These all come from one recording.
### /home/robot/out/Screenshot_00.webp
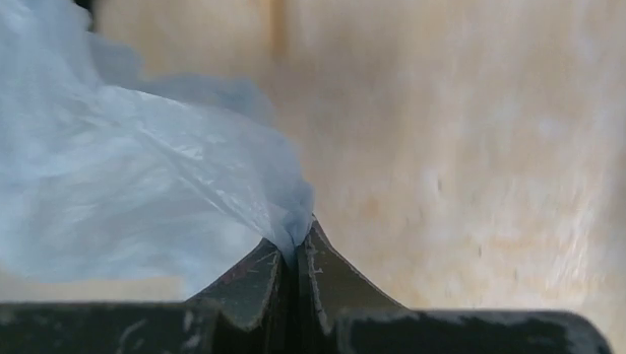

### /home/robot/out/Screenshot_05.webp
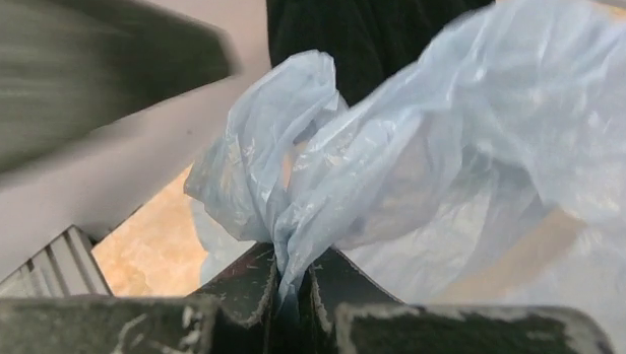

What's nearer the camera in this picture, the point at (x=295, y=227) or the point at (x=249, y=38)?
The point at (x=295, y=227) is the nearer one.
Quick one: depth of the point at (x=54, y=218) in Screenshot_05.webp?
Depth: 59.8 cm.
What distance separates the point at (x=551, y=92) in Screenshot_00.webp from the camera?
I'd estimate 30.8 cm.
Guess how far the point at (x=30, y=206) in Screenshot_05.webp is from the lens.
It's about 56.8 cm away.
